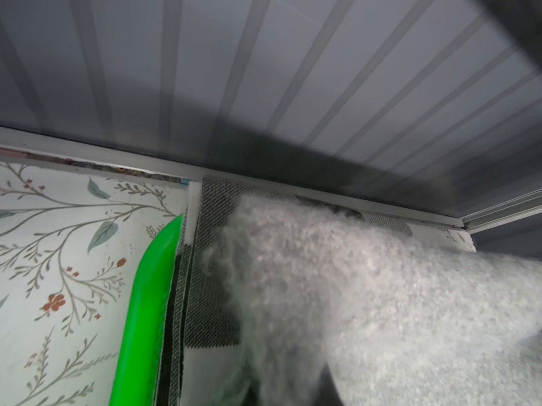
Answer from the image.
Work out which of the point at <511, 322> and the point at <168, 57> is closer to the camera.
The point at <511, 322>
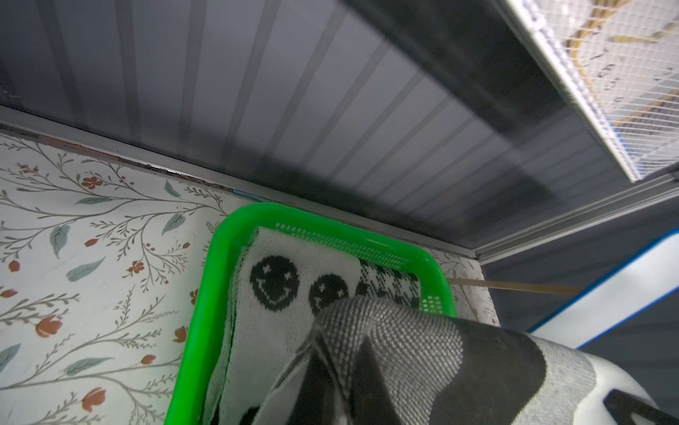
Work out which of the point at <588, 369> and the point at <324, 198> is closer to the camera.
The point at <588, 369>
